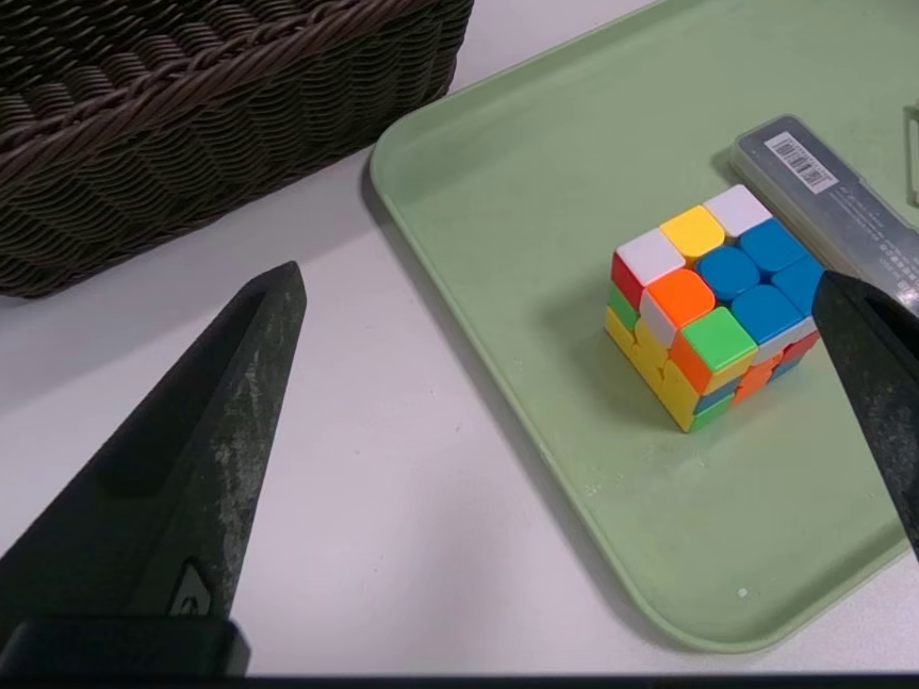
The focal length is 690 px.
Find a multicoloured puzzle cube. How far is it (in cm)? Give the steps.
Pixel: (715, 275)
Edge pixels: (629, 358), (800, 245)
Size in pixels = sqrt((800 - 629)^2 + (358 - 245)^2) = 205 px
Actual size ≈ 7.3 cm
Distance from the camera = focal length * actual size / size in pixels = 690 * 7.3 / 205 = 24.6 cm
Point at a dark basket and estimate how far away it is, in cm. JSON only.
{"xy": [124, 117], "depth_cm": 22.6}
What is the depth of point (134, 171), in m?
0.26
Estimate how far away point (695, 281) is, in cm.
22.5
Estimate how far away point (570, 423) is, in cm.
26.3
